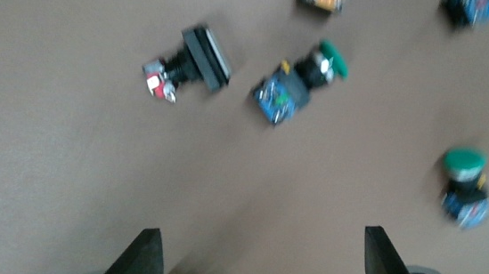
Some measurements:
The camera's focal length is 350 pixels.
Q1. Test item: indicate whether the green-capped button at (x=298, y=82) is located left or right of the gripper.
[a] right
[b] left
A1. a

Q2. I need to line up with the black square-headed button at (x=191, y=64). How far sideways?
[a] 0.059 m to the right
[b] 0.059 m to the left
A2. b

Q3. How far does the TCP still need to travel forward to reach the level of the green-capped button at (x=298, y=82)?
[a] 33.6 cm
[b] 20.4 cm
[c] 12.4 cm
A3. c

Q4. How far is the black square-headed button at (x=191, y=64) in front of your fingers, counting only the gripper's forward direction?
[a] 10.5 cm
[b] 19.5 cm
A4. a

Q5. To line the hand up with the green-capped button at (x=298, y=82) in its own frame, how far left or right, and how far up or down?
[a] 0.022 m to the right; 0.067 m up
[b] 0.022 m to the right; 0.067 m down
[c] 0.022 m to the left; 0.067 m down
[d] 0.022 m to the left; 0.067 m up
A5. a

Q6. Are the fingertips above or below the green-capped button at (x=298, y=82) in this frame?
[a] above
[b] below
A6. b

